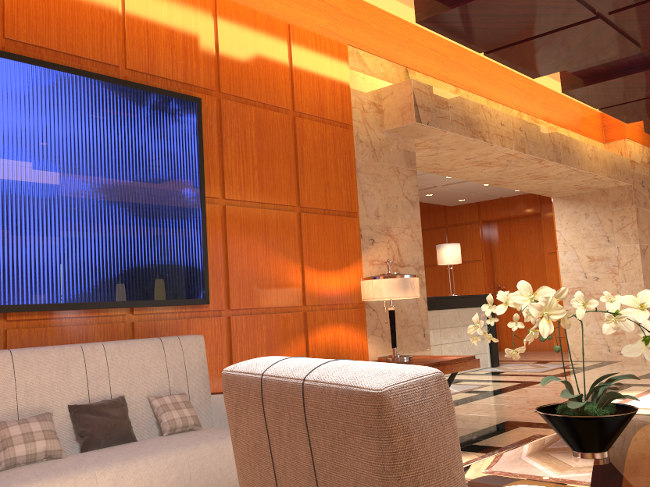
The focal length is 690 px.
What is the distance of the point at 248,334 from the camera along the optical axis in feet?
16.5

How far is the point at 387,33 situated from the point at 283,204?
2.49 meters

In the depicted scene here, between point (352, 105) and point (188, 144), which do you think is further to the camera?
point (352, 105)

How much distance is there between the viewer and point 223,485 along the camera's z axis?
3764 millimetres

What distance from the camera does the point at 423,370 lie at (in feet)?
2.99

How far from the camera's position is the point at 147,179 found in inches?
175

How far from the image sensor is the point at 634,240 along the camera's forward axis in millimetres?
11049

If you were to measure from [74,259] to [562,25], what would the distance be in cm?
432

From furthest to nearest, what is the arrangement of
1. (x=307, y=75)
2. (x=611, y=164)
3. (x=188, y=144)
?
(x=611, y=164), (x=307, y=75), (x=188, y=144)

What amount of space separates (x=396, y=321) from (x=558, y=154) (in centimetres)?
389

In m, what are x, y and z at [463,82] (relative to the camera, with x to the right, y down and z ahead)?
(1.59, -1.86, 7.98)

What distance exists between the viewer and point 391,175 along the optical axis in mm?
6707

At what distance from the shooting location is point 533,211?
13.6 m

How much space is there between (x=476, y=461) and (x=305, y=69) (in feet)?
13.5

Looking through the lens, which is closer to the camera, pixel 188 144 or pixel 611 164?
pixel 188 144

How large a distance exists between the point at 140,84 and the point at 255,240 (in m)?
1.41

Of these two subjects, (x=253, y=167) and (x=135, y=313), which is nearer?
(x=135, y=313)

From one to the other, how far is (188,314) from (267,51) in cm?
223

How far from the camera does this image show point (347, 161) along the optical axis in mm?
6126

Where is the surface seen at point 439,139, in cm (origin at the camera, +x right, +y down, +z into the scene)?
(119, -108, 720)

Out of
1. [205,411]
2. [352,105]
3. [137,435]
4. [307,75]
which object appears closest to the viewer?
[137,435]

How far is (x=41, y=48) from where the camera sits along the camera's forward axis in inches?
159

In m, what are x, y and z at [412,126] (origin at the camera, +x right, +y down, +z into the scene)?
(0.83, -1.12, 6.59)
